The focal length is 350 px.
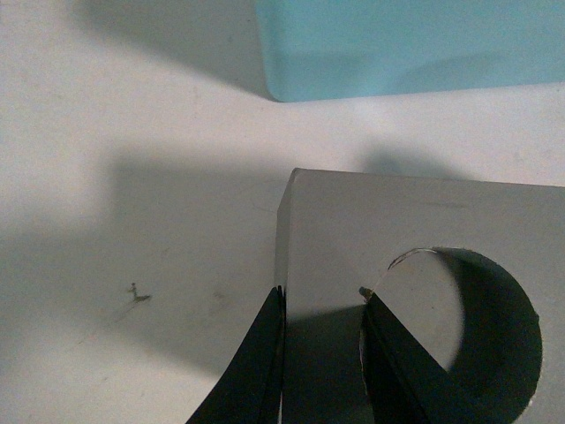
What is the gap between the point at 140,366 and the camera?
168mm

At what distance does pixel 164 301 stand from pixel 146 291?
1.1 cm

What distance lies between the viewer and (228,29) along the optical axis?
0.213m

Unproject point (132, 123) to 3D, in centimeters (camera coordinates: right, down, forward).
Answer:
(-8.4, -5.3, 19.6)

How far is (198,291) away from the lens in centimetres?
17.7

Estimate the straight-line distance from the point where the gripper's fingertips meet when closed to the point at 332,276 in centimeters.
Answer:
1.3

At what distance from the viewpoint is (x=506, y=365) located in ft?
0.334

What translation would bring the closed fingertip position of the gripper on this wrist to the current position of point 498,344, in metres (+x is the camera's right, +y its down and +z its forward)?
(0.056, 0.017, 0.003)

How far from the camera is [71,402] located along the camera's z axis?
163mm

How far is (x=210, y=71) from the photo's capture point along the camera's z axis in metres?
0.206

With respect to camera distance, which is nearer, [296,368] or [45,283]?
[296,368]

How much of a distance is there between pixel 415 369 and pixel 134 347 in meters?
0.144

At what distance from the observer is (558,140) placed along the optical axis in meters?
0.203

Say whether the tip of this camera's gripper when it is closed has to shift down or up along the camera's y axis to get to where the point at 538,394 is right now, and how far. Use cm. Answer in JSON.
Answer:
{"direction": "down", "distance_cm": 2.5}

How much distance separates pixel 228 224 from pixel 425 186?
0.111m

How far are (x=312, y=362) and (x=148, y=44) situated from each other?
0.204 m

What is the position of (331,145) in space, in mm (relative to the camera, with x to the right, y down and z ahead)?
(27, -40, 197)

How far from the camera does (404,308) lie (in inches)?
4.18

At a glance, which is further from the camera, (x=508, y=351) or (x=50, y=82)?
(x=50, y=82)

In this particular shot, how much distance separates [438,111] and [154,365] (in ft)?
0.673

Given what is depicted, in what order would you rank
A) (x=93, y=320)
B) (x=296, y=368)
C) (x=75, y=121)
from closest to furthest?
(x=296, y=368), (x=93, y=320), (x=75, y=121)

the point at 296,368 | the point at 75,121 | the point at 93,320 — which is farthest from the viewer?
the point at 75,121

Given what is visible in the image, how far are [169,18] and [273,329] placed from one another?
0.210 meters

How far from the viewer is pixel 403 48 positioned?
0.155 metres

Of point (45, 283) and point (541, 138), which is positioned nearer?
point (45, 283)

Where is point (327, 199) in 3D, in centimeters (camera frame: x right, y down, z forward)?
(1.2, -0.5, 9.6)

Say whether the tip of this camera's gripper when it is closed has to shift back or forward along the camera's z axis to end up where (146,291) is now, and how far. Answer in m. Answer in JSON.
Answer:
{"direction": "forward", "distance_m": 0.074}
